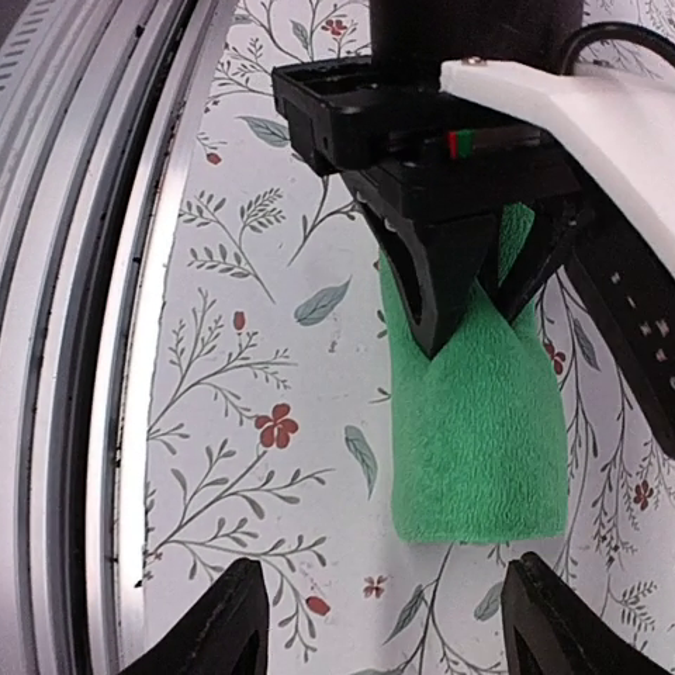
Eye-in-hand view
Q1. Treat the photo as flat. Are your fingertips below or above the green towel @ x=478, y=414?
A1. below

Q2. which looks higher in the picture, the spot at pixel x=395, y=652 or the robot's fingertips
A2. the robot's fingertips

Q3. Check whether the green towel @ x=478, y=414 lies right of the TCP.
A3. yep

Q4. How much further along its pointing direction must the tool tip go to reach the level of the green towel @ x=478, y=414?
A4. about 6.1 cm

